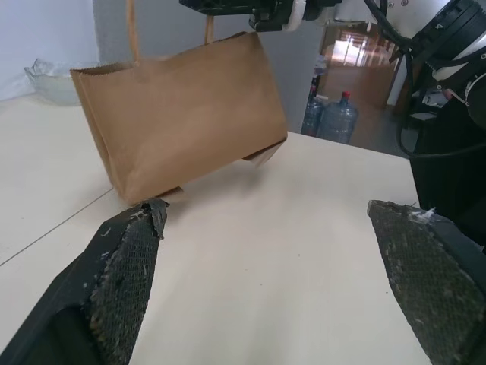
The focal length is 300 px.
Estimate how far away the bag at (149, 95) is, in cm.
30.5
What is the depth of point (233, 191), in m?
0.397
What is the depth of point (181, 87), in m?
0.289
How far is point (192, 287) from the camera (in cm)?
26.6
